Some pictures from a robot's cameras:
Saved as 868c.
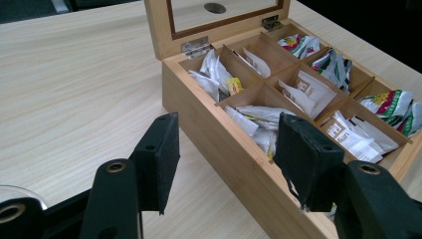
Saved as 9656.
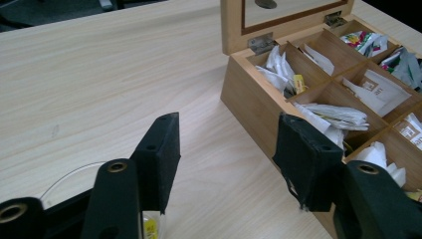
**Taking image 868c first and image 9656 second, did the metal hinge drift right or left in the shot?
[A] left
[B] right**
[B] right

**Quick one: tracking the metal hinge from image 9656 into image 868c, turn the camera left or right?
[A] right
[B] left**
[B] left

